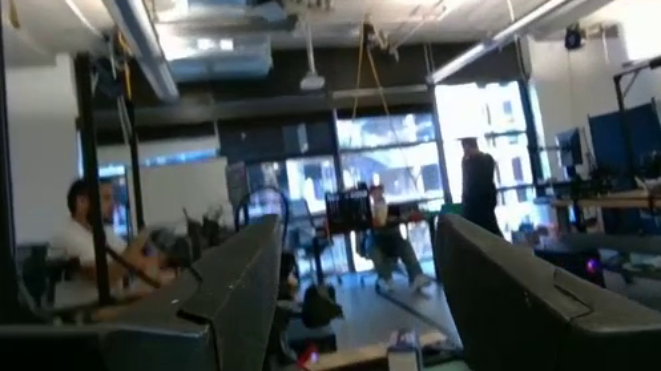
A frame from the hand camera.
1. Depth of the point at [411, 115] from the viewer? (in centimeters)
412.7
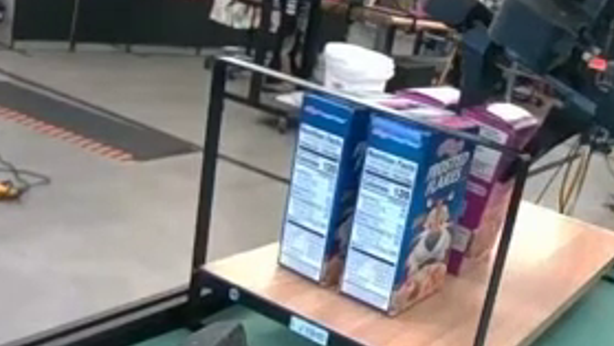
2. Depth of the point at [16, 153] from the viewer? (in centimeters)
330.5
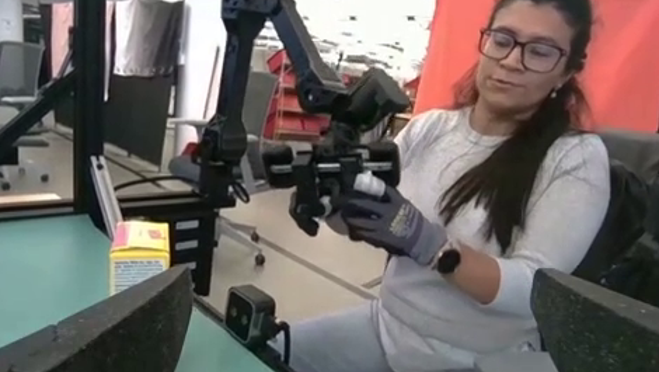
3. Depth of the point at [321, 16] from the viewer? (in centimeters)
361.9
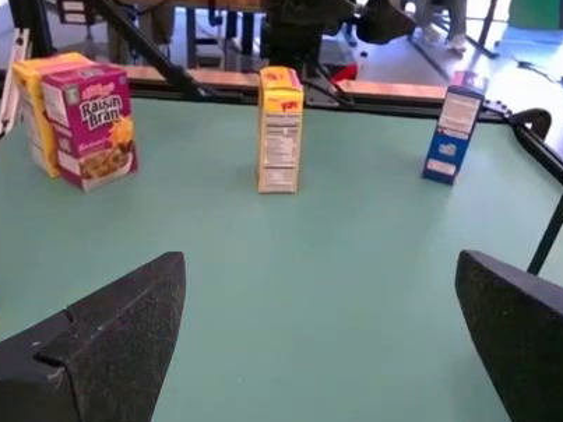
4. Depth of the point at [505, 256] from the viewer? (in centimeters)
46.8
